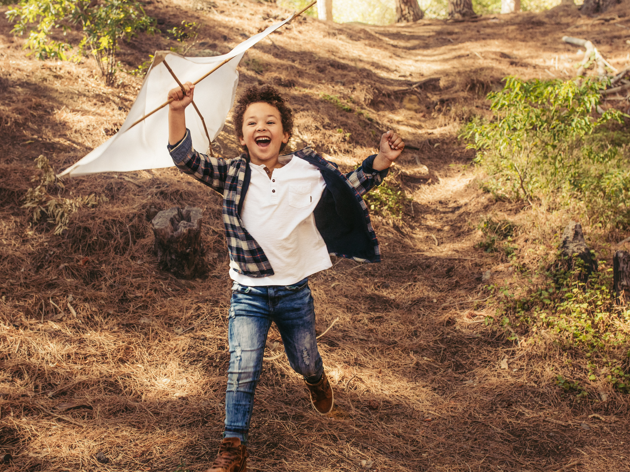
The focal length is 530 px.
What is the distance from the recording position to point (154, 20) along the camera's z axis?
300 inches

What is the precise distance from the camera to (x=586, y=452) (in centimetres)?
304

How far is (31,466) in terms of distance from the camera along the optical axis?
262 cm

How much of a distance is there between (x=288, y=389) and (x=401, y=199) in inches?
149

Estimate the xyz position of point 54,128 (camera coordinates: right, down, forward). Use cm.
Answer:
(-307, -127, 604)

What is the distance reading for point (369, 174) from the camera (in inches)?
107

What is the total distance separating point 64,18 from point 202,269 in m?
5.76

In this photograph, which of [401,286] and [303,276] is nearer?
[303,276]

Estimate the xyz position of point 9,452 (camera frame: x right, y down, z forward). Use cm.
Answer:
(-165, 118, 269)

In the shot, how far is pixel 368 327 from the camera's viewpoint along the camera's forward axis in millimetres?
4427

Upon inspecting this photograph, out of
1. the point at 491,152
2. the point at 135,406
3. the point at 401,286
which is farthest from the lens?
the point at 491,152

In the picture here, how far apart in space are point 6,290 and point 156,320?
119 centimetres

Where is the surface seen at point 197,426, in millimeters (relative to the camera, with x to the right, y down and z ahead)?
(-694, 1130, 3044)

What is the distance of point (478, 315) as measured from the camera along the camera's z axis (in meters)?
4.50

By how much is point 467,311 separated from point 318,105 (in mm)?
5046

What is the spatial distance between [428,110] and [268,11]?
5146 millimetres

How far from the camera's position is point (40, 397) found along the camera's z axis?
3163mm

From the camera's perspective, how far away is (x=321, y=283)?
199 inches

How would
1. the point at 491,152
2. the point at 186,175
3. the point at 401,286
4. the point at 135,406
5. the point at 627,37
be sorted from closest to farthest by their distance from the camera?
the point at 135,406
the point at 401,286
the point at 186,175
the point at 491,152
the point at 627,37

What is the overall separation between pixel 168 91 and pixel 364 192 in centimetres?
112

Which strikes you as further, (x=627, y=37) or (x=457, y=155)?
(x=627, y=37)

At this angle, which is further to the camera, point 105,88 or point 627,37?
point 627,37

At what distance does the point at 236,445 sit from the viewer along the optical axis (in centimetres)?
250
